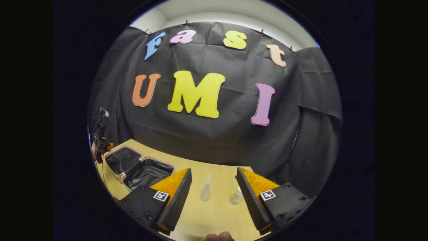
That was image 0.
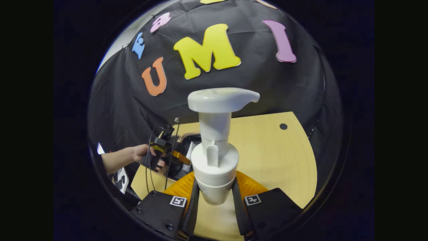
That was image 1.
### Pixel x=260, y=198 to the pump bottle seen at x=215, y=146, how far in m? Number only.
0.063

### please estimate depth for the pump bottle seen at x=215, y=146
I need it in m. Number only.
0.075

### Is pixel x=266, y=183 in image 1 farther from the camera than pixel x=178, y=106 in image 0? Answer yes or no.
no

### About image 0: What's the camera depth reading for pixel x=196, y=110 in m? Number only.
0.730

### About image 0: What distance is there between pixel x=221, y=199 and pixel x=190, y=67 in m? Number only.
0.955

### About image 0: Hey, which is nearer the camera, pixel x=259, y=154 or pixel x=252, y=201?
pixel x=252, y=201

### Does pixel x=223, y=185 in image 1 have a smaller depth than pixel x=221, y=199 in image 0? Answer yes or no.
yes

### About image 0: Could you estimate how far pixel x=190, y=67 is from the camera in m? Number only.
0.661

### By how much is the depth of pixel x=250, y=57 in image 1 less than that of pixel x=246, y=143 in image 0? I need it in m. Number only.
0.315

